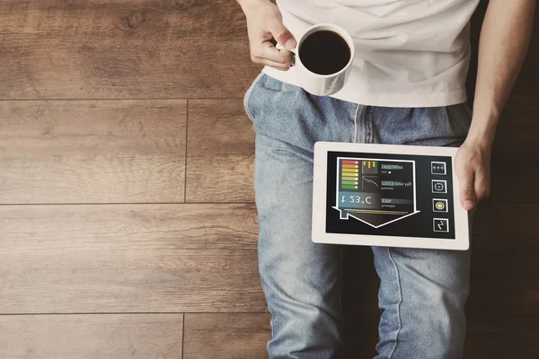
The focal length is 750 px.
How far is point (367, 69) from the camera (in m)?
1.163
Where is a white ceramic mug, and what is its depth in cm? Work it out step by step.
Location: (318, 79)
Edges: (316, 94), (331, 24)
Size in the image = sqrt((331 - 316)^2 + (94 - 24)^2) = 72 px
True size ≈ 9.9 cm
Distance from the camera = focal length * true size / size in the image = 750 * 9.9 / 72 = 103.1 cm
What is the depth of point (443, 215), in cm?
117.1
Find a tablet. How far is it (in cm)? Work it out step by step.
Location: (387, 196)
Edges: (313, 185), (466, 212)
Size in the image = sqrt((466 - 313)^2 + (212 - 185)^2) = 155 px
True size ≈ 24.2 cm
Distance from the camera = focal length * true size / size in the image = 750 * 24.2 / 155 = 117.1 cm
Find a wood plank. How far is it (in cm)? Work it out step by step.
Location: (219, 152)
Edges: (217, 100), (221, 201)
Size in the image = sqrt((221 - 217)^2 + (201 - 100)^2) = 101 px
True size ≈ 19.7 cm
Distance from the camera = focal length * true size / size in the image = 750 * 19.7 / 101 = 146.3 cm
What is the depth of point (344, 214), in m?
1.172
